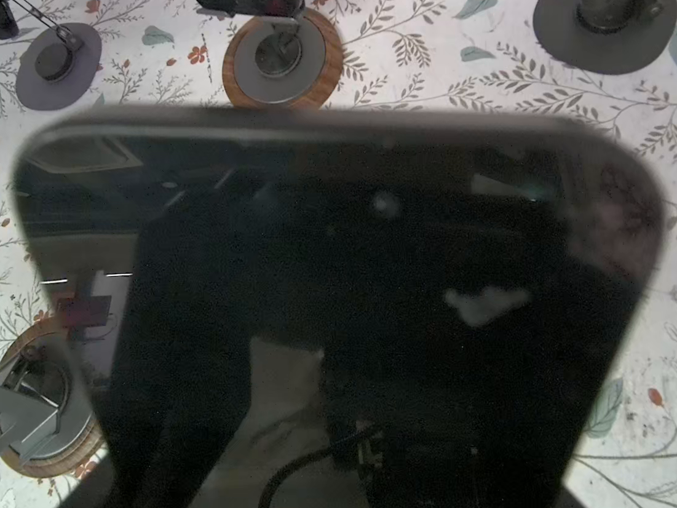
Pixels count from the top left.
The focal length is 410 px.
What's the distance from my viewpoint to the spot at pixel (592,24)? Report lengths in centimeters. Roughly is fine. 26cm.
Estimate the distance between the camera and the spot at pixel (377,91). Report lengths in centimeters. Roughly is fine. 28cm.
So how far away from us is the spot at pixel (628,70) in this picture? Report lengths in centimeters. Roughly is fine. 26cm.
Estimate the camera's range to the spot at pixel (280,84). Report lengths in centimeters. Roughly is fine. 29cm.
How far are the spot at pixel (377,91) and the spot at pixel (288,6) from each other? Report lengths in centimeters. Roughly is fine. 9cm.
